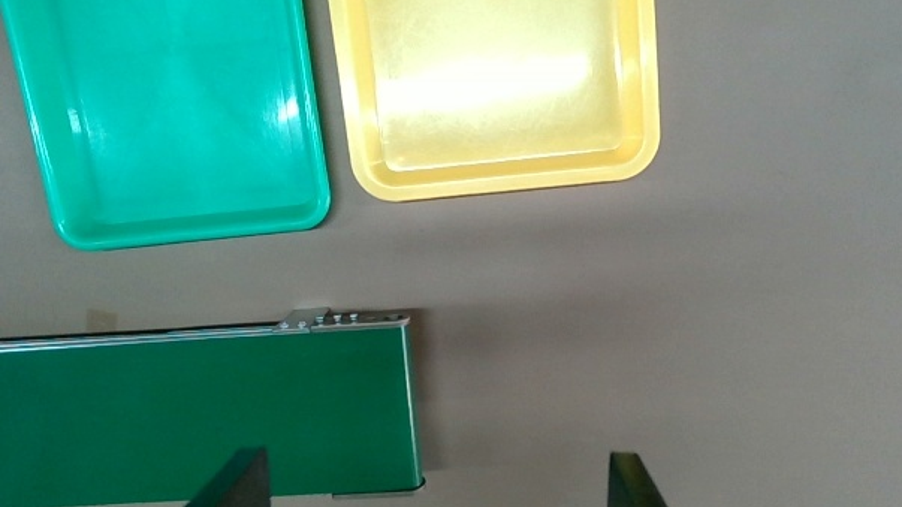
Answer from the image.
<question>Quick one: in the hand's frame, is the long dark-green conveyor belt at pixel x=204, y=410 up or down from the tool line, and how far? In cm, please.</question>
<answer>The gripper should go 11 cm down.</answer>
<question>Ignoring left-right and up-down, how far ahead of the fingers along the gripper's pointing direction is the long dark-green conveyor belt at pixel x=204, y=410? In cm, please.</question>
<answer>32 cm along the approach axis.</answer>
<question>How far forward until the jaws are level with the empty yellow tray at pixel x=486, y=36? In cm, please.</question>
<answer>Still 36 cm.</answer>
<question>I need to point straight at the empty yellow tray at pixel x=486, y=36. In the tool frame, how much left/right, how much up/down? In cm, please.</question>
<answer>Move the gripper 2 cm to the right and 21 cm up.</answer>
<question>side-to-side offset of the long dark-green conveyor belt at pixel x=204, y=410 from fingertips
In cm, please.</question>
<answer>23 cm to the left, more or less.</answer>
